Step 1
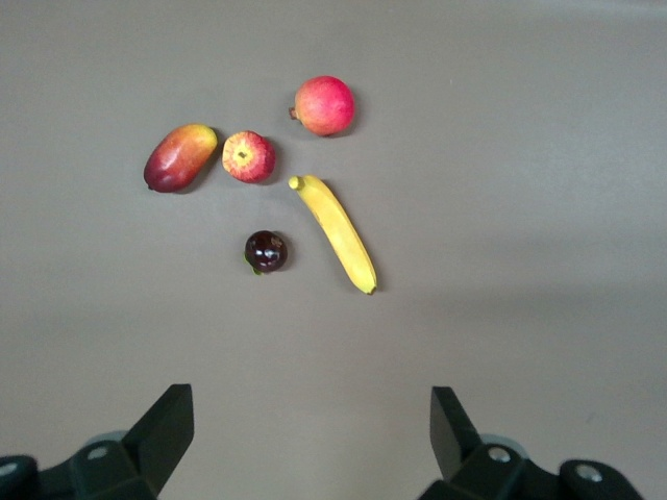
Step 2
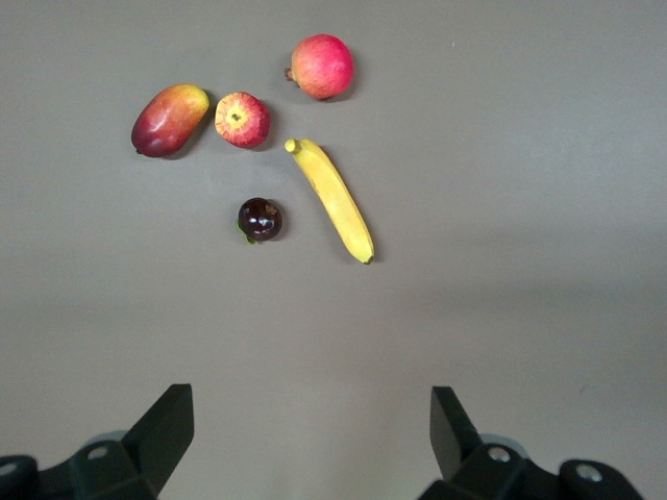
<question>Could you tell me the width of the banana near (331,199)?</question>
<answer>1.5 in.</answer>
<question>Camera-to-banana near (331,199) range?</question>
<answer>21.0 in.</answer>
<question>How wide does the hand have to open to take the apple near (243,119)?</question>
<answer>2.8 in.</answer>
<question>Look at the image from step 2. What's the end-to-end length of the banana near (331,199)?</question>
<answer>7.1 in.</answer>
